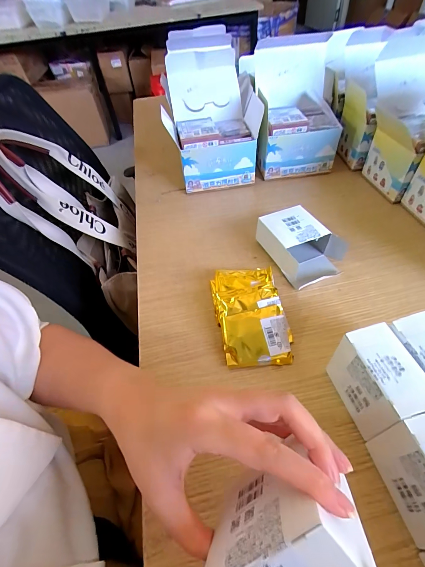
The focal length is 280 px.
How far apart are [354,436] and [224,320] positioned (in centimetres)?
17.2

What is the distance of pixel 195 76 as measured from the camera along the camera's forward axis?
0.614 m

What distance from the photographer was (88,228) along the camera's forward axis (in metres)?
0.499

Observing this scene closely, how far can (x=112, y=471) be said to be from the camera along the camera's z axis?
1.170 feet

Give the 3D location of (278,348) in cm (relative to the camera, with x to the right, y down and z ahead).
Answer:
(7.5, 7.3, 31.9)

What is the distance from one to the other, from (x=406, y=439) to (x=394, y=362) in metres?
0.056

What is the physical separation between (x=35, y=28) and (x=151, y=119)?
5.320 ft

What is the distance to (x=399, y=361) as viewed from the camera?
0.236 metres

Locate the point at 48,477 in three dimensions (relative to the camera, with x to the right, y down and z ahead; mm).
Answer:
(-133, 158, 230)

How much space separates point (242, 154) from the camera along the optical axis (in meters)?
0.511

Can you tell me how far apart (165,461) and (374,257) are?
1.297 ft

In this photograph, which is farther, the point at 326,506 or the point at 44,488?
the point at 44,488

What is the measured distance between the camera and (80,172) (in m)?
0.545

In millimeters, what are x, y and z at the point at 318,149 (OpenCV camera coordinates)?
(196, -248, 524)

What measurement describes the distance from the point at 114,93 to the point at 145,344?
8.855 ft

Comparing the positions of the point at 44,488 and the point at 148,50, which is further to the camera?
the point at 148,50

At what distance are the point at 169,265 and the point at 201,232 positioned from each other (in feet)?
0.305

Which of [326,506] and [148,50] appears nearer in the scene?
[326,506]

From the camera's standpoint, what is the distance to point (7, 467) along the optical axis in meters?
0.195

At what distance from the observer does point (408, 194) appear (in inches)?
18.54

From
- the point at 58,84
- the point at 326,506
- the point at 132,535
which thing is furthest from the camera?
the point at 58,84

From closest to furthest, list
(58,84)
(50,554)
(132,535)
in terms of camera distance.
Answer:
(50,554)
(132,535)
(58,84)

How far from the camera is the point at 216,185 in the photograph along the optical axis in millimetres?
558
